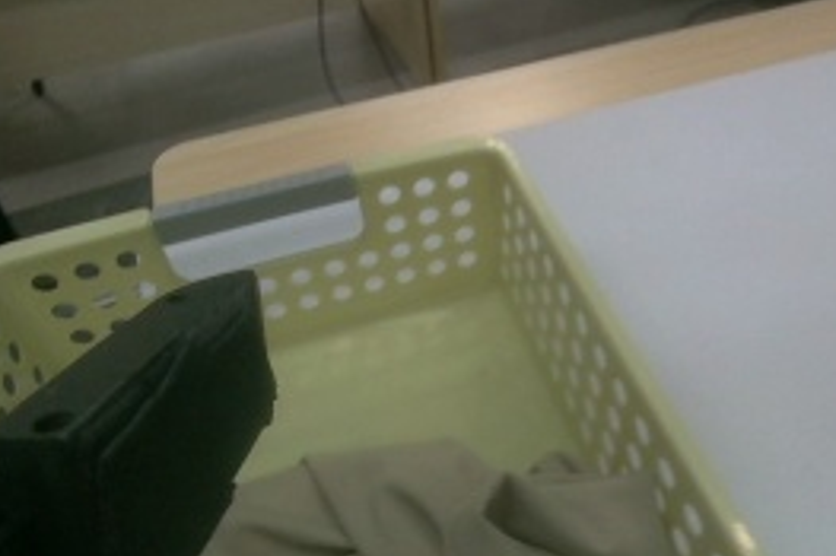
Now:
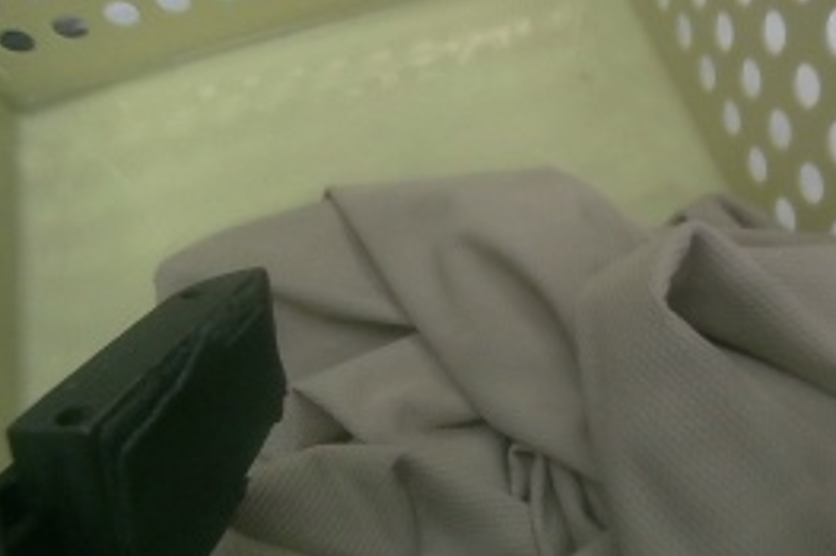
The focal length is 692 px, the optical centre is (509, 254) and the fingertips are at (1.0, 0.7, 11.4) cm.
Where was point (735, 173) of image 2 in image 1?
[578, 437]
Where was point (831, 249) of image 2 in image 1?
[595, 483]
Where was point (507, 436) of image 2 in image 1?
out of view
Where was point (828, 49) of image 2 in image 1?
[597, 364]
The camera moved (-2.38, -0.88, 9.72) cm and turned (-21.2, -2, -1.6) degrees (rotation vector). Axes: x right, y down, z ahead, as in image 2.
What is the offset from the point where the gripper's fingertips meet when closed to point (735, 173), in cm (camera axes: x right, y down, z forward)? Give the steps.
Same point in image 1: (578, 437)
Lens distortion: small
Without the rotation = (578, 437) rotated by (21.2, 2, 1.6) degrees = (599, 179)
Disparity in x = 599 - 735 = -136 px
Pixels from centre = 599 - 509 = 90 px
Depth = (focal length * move right - pixels from centre * move ahead) / disparity = (692 * (-2.38) - 90 * 9.72) / (-136) = (-1646.96 - 874.8) / (-136) = -2521.76 / (-136) = 18.5 cm
Right of the camera = (x - centre x) * depth / focal length = (735 - 509) * 18.5 / 692 = 6.0 cm
Down from the camera = (y - centre y) * depth / focal length = (173 - 254) * 18.5 / 692 = -2.2 cm
From the fingertips = (right, down, depth) - fingertips = (6.0, -2.2, 18.5) - (1.0, 0.7, 11.4) = (5.0, -2.9, 7.1) cm
If I closed now, would that point be between the fingertips? no
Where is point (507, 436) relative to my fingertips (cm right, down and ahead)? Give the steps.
Same point in image 1: out of view, so can't triangulate
Depth by eye: about 14.5 cm
Right of the camera = (x - centre x) * depth / focal length = (507 - 509) * 14.5 / 692 = 0.0 cm
Down from the camera = (y - centre y) * depth / focal length = (436 - 254) * 14.5 / 692 = 3.8 cm
From the fingertips = (right, down, depth) - fingertips = (0.0, 3.8, 14.5) - (1.0, 0.7, 11.4) = (-1.0, 3.1, 3.1) cm
If I closed now, would that point be between the fingertips? no
